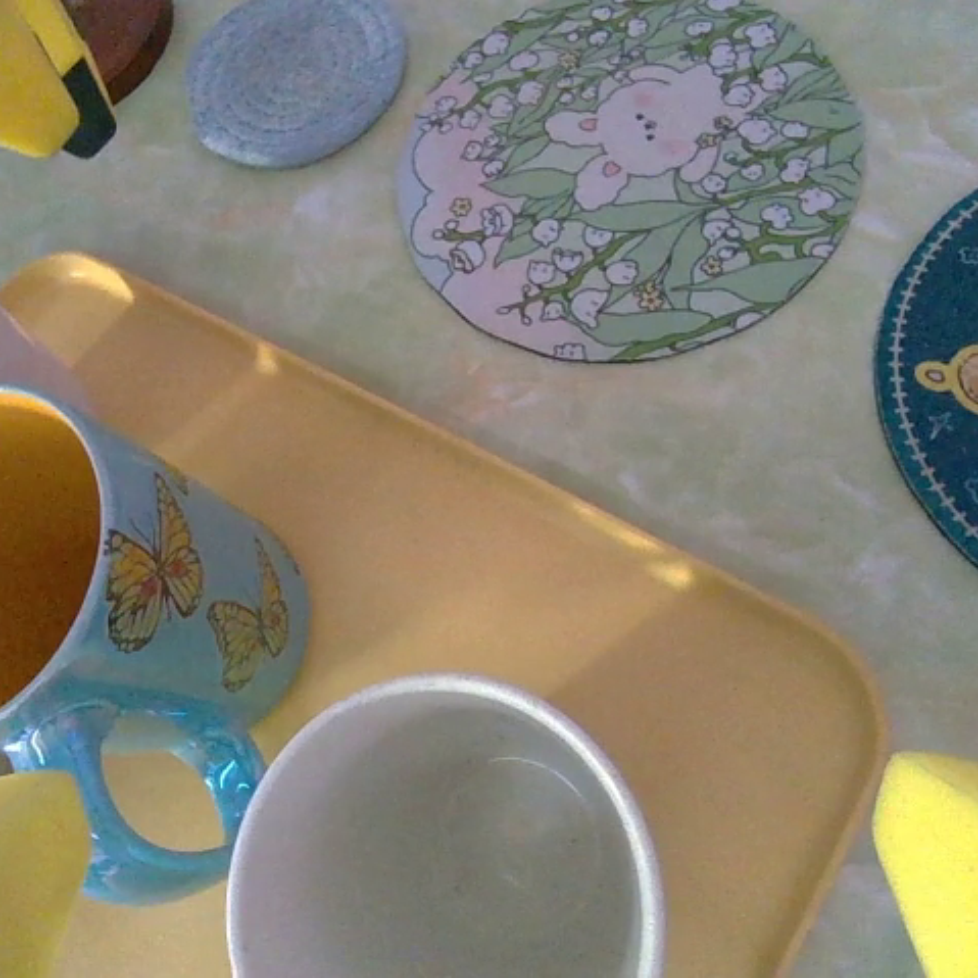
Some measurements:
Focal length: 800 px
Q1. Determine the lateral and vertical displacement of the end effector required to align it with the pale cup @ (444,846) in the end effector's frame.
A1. 0.3 in to the left and 4.9 in down

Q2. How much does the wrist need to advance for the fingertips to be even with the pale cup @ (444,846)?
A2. about 4.0 in

